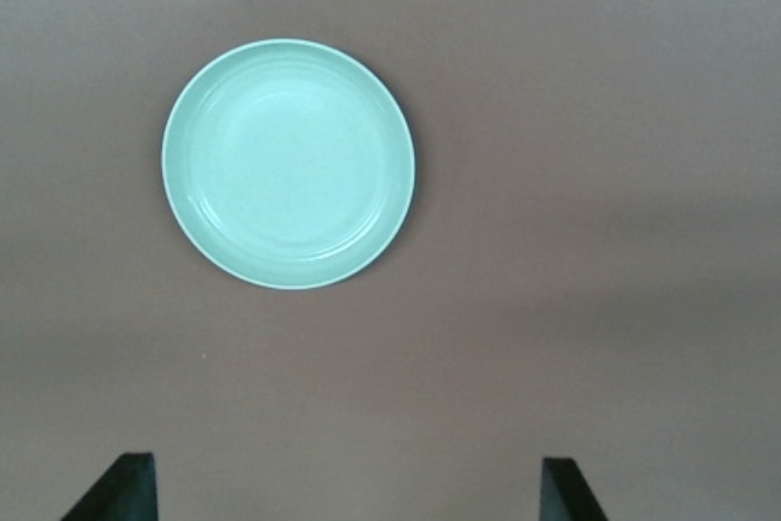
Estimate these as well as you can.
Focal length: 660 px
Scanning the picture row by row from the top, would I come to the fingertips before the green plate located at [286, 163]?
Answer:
No.
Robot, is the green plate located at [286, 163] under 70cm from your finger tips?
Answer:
Yes.
